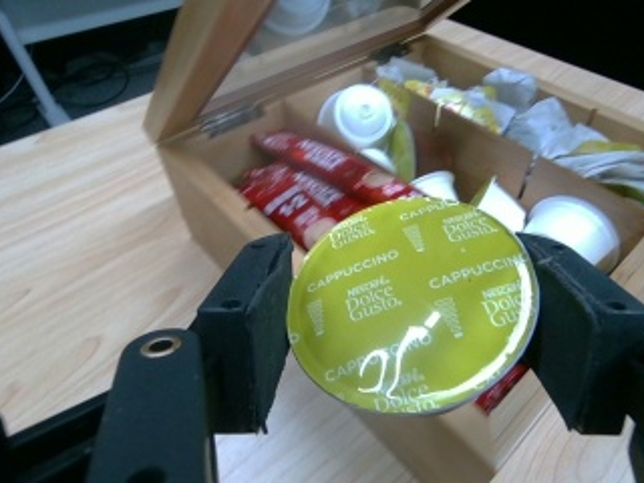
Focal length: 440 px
> If I'm looking through this camera, how far away is the surface at column 111, row 300 (millimeters)? Number only.
272
> Need the camera-distance difference: the surface at column 99, row 234 minus the surface at column 369, row 200. Answer in millimeters. Number only.
102
> Can you tell how far the coffee capsule located at column 413, row 302 is from the camera (millimeters)? Number only.
77
> Tell me the distance between the surface at column 327, row 192 and the coffee capsule located at column 413, row 302. Answer in millimeters. Number only.
152
> please estimate depth for the surface at column 327, row 192
Answer in millimeters. Number only.
224
> What depth does the camera see the surface at column 83, row 242 at (millimeters)? Number only.
306
> distance camera the surface at column 264, row 73
Answer in millimeters. Number only.
257
